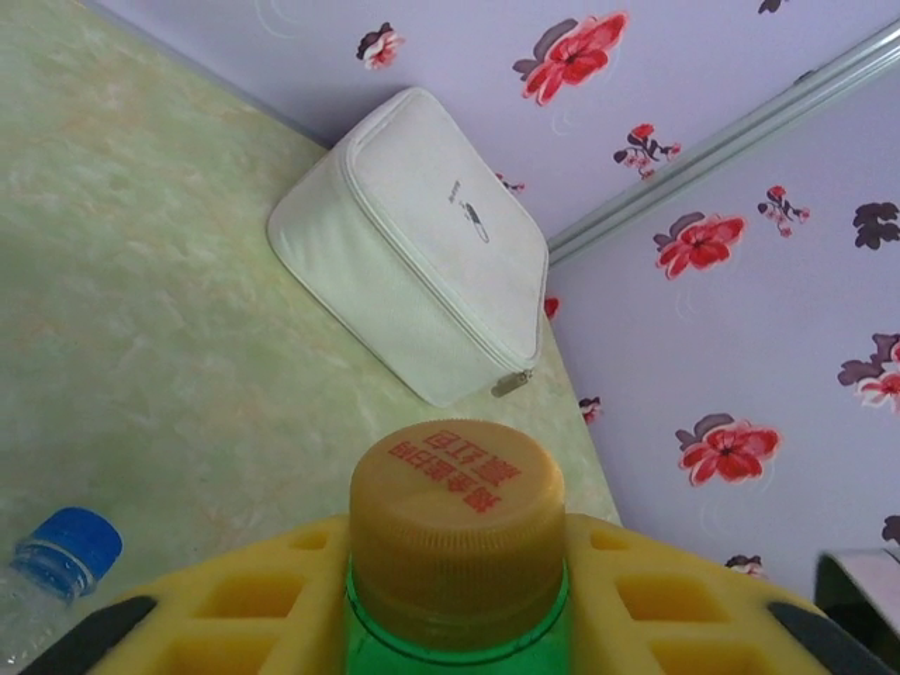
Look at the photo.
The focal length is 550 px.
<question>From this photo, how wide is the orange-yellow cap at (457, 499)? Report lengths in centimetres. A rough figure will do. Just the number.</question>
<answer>3</answer>
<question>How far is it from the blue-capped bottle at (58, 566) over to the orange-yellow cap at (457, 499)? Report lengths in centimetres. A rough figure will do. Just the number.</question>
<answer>20</answer>
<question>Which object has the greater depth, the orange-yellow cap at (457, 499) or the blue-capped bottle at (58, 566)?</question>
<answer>blue-capped bottle</answer>
